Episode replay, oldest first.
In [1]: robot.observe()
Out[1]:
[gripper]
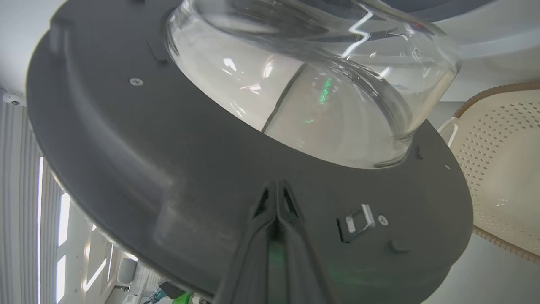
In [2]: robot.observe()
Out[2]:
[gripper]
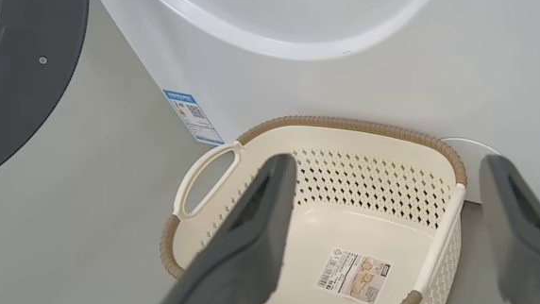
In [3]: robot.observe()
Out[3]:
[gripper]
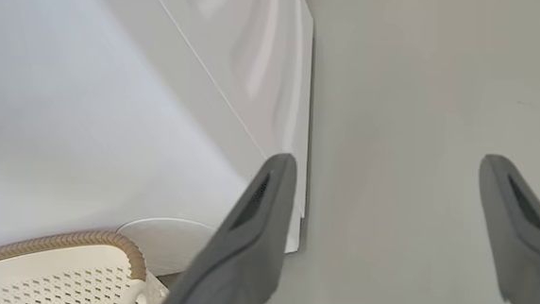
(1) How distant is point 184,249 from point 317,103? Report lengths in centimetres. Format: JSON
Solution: {"value_cm": 24.9}
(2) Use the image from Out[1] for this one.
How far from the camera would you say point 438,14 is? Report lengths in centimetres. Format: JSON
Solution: {"value_cm": 26.8}
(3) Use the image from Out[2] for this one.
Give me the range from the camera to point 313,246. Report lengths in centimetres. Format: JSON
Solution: {"value_cm": 57.0}
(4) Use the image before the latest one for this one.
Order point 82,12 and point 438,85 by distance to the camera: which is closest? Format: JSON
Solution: {"value": "point 438,85"}
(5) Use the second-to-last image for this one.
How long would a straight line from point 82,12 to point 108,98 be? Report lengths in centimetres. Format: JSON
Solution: {"value_cm": 51.4}
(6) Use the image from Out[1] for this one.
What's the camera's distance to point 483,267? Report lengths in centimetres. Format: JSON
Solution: {"value_cm": 37.7}
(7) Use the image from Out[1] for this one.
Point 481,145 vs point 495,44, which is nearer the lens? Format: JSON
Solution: {"value": "point 495,44"}
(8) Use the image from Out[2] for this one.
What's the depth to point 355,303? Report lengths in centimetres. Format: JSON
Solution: {"value_cm": 49.5}
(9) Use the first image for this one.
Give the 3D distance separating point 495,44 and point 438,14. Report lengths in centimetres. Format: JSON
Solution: {"value_cm": 8.1}
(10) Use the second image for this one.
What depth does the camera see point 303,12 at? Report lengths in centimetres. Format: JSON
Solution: {"value_cm": 45.4}
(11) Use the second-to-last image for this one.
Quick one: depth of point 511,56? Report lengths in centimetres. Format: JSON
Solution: {"value_cm": 33.1}
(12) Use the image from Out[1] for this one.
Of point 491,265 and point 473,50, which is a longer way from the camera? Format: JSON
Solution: {"value": "point 491,265"}
